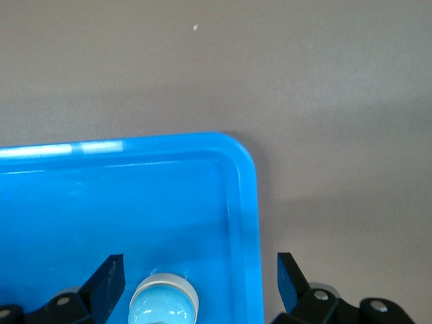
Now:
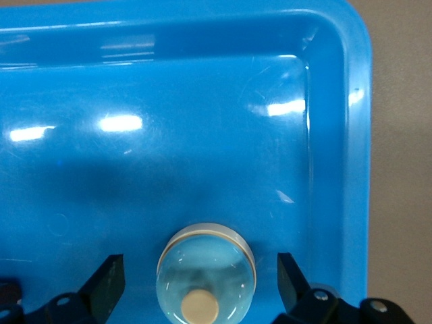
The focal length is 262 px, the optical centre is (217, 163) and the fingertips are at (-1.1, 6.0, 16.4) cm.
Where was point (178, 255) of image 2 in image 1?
[144, 301]
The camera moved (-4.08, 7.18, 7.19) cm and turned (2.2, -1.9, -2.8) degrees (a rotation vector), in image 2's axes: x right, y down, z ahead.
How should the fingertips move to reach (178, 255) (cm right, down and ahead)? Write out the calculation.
In image 1: (144, 301)
Lens distortion: small
Without the rotation = (144, 301) rotated by (-2.2, 1.9, 2.8) degrees = (145, 309)
Shift in y = 309 - 255 = 54 px
Pixels from centre = 309 - 163 = 146 px
Depth = (focal length × move down - pixels from centre × move ahead) / shift = (262 × 7.18 - 146 × 7.19) / 54 = (1881.16 - 1049.74) / 54 = 831.42 / 54 = 15.4 cm
Right of the camera = (x - centre x) × depth / focal length = (178 - 217) × 15.4 / 262 = -2.3 cm
Down from the camera = (y - centre y) × depth / focal length = (255 - 163) × 15.4 / 262 = 5.4 cm
Offset = (right, down, depth) - fingertips = (-2.3, 5.4, 15.4) - (-1.1, 6.0, 16.4) = (-1.2, -0.6, -1.0) cm
Would the fingertips close on that exact spot? yes
